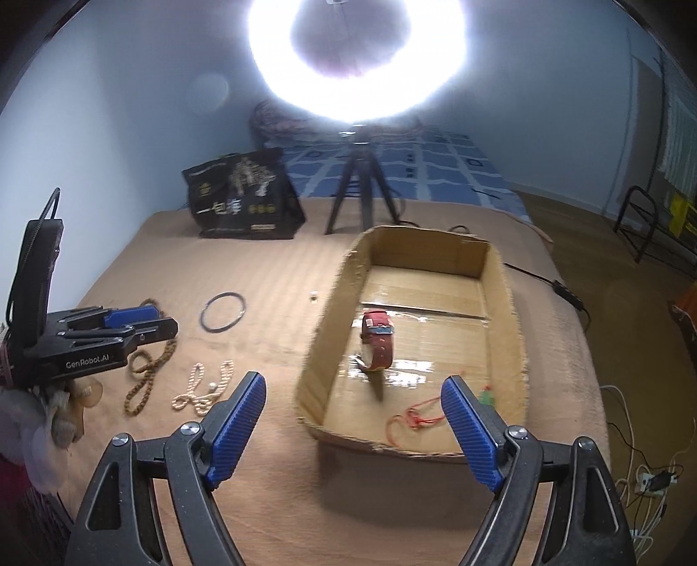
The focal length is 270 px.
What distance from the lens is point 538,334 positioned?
0.907 ft

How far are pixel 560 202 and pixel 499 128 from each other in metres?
0.658

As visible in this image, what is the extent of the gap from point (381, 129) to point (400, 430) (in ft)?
3.556

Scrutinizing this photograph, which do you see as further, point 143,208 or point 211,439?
point 143,208

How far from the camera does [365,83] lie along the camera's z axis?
24.7 cm

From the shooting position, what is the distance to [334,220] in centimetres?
44.8

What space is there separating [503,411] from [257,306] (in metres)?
0.315

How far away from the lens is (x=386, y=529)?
0.524ft

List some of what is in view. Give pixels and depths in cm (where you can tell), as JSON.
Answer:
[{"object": "red watch", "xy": [378, 344], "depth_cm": 22.8}, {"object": "red string", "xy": [414, 420]}]

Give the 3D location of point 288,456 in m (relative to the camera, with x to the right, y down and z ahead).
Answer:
(-0.057, 0.140, 0.211)

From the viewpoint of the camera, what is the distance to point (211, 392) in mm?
259

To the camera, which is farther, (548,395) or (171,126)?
(171,126)

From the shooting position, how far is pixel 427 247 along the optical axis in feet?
1.121

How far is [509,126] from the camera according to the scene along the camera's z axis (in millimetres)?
1117

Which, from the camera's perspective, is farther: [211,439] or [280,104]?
[280,104]

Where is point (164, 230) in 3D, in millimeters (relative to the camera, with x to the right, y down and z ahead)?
(-482, -188, 556)

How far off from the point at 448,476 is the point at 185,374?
0.308m

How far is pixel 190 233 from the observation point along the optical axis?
52.6 centimetres
